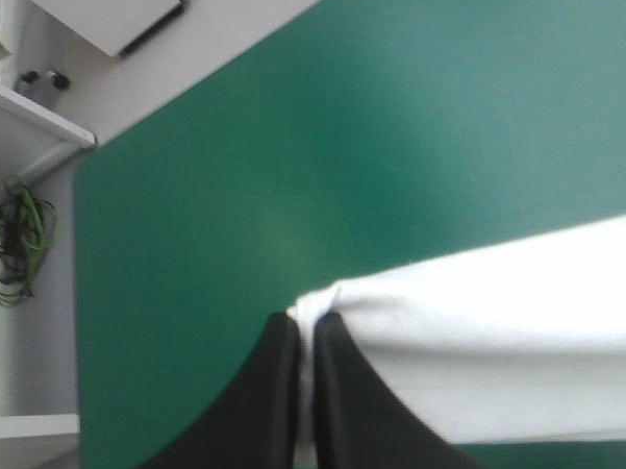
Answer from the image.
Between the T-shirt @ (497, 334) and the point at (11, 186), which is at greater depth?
That would be the point at (11, 186).
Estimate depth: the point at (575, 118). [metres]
Approximately 0.391m.
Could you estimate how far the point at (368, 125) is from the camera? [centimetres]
It's about 48.3cm away.
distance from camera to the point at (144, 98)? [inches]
The point at (144, 98) sits about 81.9in away.
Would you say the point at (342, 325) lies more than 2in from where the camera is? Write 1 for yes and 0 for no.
1
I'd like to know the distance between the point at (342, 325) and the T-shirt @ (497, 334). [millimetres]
About 46mm, straight-line.
